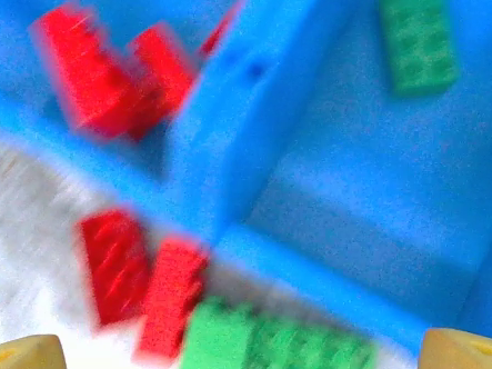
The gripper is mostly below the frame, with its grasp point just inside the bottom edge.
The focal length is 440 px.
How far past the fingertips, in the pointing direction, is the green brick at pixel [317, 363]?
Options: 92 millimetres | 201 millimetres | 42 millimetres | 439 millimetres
92 millimetres
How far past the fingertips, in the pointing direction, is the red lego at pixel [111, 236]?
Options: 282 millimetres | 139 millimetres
139 millimetres
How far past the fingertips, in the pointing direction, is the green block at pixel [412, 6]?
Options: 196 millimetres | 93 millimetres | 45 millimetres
196 millimetres
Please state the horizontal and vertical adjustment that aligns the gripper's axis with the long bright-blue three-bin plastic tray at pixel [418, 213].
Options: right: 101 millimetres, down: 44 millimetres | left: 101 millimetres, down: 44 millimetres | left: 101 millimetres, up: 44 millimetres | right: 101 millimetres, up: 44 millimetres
right: 101 millimetres, down: 44 millimetres
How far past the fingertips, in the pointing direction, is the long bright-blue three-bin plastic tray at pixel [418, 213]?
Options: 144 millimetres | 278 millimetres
144 millimetres
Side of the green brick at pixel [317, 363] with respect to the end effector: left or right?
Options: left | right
right
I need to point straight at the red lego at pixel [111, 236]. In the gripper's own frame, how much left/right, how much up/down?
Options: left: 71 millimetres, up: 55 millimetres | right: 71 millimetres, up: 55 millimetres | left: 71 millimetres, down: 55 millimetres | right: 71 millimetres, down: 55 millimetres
left: 71 millimetres, down: 55 millimetres
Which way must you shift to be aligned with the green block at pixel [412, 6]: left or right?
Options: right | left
right
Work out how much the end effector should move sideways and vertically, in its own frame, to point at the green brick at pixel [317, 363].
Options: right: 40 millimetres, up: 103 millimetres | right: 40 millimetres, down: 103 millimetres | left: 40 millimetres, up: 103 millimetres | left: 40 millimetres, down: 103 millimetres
right: 40 millimetres, down: 103 millimetres
